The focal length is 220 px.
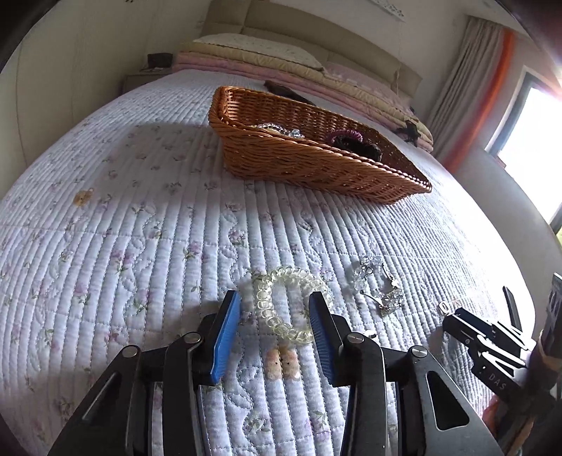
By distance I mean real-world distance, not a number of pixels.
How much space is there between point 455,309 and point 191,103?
1.762 feet

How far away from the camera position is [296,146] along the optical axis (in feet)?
0.520

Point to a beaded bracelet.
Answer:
(278, 129)

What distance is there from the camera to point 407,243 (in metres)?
0.231

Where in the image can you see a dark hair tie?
(355, 140)

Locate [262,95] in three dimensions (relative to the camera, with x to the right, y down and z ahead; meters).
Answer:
(-0.020, -0.210, 0.265)

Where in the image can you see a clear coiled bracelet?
(288,302)

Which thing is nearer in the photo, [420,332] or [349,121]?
[420,332]

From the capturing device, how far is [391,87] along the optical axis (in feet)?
4.429

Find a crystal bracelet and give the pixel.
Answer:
(379, 288)

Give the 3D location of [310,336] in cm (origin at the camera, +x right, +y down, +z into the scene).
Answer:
(2.1, 5.9, 12.3)

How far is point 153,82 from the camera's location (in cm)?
43.9

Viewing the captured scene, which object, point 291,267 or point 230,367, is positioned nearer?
point 230,367

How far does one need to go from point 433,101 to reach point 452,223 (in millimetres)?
2279

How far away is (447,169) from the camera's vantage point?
1.517 m

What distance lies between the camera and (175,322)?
0.345 feet

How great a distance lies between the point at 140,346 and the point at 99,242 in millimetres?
80

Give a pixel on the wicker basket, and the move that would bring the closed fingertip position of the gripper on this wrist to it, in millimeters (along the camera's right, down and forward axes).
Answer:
(316,165), offset (37, -104, 59)

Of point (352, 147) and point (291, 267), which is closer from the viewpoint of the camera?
point (291, 267)

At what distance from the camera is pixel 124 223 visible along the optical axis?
0.133 metres

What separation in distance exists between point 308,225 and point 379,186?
0.362 ft

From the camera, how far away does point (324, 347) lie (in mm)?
78
